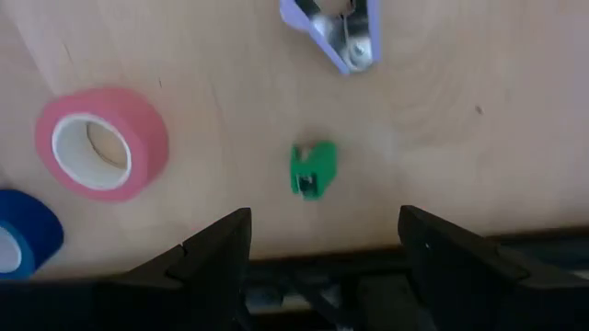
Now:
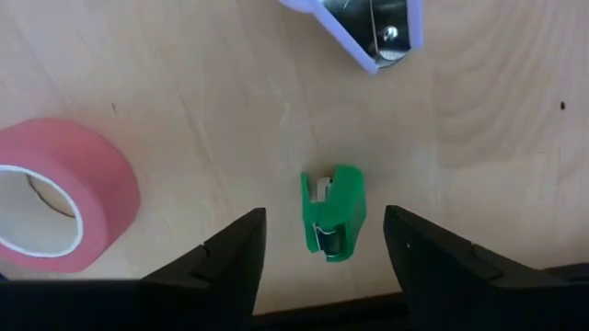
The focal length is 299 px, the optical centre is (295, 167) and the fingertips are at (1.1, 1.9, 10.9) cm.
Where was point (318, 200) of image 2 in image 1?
[302, 161]
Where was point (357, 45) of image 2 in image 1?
[337, 55]
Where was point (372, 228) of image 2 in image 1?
[341, 188]
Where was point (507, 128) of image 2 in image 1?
[441, 123]
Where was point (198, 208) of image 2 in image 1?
[212, 162]
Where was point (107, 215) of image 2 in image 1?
[148, 162]
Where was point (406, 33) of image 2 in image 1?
[370, 50]
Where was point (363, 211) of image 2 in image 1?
[334, 171]
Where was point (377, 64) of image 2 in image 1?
[350, 70]
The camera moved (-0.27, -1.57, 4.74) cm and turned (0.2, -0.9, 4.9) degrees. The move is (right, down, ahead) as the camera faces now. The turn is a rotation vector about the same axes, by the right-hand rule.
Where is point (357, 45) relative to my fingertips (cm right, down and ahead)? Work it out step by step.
In image 1: (337, 55)
Lens distortion: small
With the camera's turn undone = (337, 55) rotated by (-0.2, 0.9, -4.9) degrees = (332, 53)
Shift in x = 332 - 357 = -25 px
Pixels from centre = 332 - 295 = 37 px
Depth = (focal length × move right - pixels from centre × move ahead) / shift = (299 × (-0.27) - 37 × 4.74) / (-25) = (-80.73 - 175.38) / (-25) = -256.11 / (-25) = 10.2 cm
Right of the camera = (x - centre x) × depth / focal length = (357 - 295) × 10.2 / 299 = 2.1 cm
Down from the camera = (y - centre y) × depth / focal length = (45 - 167) × 10.2 / 299 = -4.2 cm
Offset = (right, down, depth) - fingertips = (2.1, -4.2, 10.2) - (1.1, 1.9, 10.9) = (1.0, -6.1, -0.7) cm
Between the fingers? no
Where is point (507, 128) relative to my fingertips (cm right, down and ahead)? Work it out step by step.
In image 1: (441, 123)
Lens distortion: small
With the camera's turn undone = (441, 123) rotated by (-0.2, 0.9, -4.9) degrees = (442, 111)
Shift in x = 442 - 507 = -65 px
Pixels from centre = 442 - 295 = 147 px
Depth = (focal length × move right - pixels from centre × move ahead) / shift = (299 × (-0.27) - 147 × 4.74) / (-65) = (-80.73 - 696.78) / (-65) = -777.51 / (-65) = 12.0 cm
Right of the camera = (x - centre x) × depth / focal length = (507 - 295) × 12.0 / 299 = 8.5 cm
Down from the camera = (y - centre y) × depth / focal length = (128 - 167) × 12.0 / 299 = -1.6 cm
Offset = (right, down, depth) - fingertips = (8.5, -1.6, 12.0) - (1.1, 1.9, 10.9) = (7.4, -3.5, 1.1) cm
Between the fingers? no
